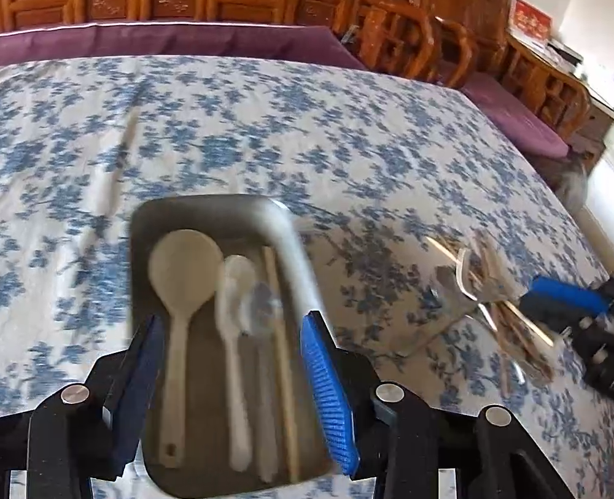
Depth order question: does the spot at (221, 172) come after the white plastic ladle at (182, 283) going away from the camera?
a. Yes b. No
a
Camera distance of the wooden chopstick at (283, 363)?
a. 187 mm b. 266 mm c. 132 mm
b
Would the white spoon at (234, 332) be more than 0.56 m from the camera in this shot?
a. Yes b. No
b
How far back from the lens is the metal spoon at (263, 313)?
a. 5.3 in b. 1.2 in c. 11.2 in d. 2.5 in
c
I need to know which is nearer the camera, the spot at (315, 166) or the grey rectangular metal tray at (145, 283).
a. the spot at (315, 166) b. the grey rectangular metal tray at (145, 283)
b
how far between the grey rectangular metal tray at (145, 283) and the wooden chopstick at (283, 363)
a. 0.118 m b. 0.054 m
a
